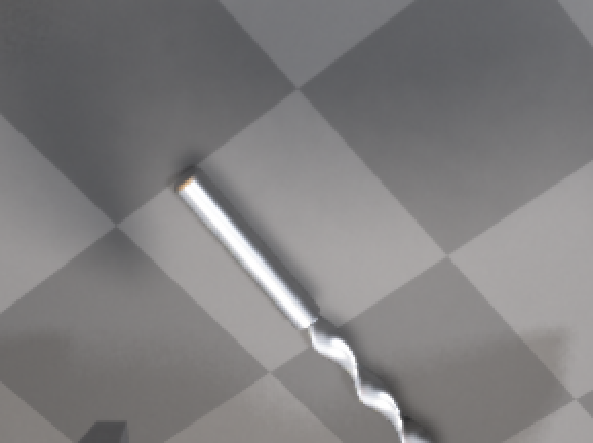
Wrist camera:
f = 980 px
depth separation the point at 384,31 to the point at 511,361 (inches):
1.2
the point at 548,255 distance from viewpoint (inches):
6.5
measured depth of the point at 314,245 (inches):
6.6
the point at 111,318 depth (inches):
6.9
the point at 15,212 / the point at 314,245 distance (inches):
2.0
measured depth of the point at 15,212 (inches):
6.5
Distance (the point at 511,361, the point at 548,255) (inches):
0.9
